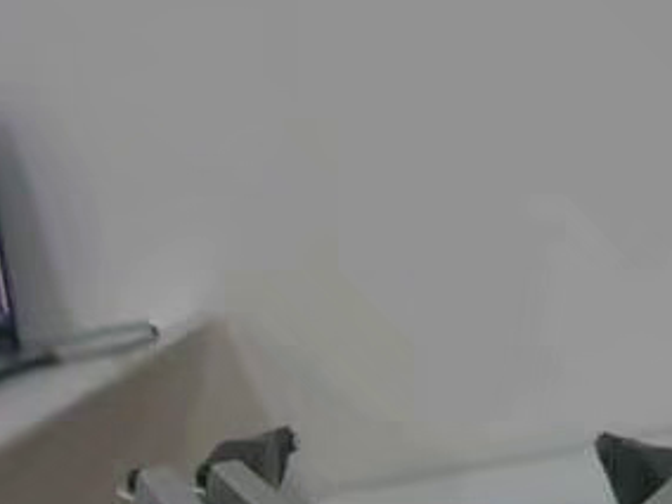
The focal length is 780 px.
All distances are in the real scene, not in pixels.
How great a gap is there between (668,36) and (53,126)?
1.903 ft

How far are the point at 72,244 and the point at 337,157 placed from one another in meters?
0.287

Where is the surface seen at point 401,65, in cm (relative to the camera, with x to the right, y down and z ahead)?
(5.9, -16.6, 69.1)

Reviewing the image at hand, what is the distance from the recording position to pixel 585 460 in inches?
25.58

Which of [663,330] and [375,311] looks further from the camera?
[375,311]

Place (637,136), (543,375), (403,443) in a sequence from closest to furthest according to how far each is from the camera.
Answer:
1. (637,136)
2. (543,375)
3. (403,443)

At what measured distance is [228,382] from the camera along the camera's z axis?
2.546 feet

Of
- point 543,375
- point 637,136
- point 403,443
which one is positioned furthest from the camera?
point 403,443

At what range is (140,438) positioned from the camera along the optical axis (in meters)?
0.809

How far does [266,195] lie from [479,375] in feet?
0.849

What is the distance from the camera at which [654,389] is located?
0.662 metres

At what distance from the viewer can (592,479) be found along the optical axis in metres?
0.615

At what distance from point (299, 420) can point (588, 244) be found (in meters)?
0.320

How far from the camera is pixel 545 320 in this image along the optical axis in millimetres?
682

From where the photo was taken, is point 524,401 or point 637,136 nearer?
point 637,136

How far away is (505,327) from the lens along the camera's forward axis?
0.693 meters

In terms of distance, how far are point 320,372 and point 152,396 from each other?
0.178 m

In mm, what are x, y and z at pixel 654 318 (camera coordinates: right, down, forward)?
(278, 58, 655)

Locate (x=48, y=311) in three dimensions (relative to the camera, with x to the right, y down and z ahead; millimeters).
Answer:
(-288, 60, 819)

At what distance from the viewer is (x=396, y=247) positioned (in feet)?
2.336

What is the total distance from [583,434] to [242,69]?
456 millimetres

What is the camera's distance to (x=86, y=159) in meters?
0.787

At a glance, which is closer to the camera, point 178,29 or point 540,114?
point 540,114
